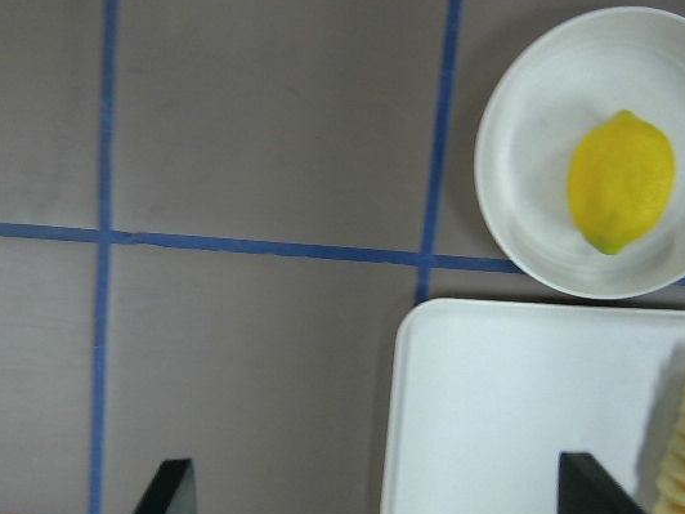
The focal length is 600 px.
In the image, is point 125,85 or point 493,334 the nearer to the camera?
point 125,85

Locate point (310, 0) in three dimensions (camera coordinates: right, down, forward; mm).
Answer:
(-22, -176, 410)

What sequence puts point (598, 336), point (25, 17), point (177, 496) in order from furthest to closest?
point (598, 336) > point (25, 17) > point (177, 496)

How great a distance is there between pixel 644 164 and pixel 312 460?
318 millimetres

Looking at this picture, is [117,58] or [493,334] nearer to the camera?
[117,58]

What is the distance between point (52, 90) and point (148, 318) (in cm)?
17.6

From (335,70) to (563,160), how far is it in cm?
17.5

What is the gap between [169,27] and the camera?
16.12 inches

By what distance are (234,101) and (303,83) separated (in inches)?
1.96

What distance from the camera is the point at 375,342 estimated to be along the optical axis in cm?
45.4

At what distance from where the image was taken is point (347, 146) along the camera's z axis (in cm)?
42.8

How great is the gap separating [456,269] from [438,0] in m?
0.19

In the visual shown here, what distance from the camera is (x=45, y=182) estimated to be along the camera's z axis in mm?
424

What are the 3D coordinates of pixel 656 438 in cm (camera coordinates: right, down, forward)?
(24.6, 14.3, 47.5)

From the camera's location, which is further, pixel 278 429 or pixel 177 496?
pixel 278 429

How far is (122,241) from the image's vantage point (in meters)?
0.43

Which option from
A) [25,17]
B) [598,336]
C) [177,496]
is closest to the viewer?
[177,496]

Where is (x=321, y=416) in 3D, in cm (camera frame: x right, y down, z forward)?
(-1.6, 12.4, 46.3)

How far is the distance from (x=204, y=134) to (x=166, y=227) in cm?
7.3

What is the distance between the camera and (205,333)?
448 millimetres

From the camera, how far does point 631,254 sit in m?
0.45

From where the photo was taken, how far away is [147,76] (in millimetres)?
415

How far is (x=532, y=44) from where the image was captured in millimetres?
394
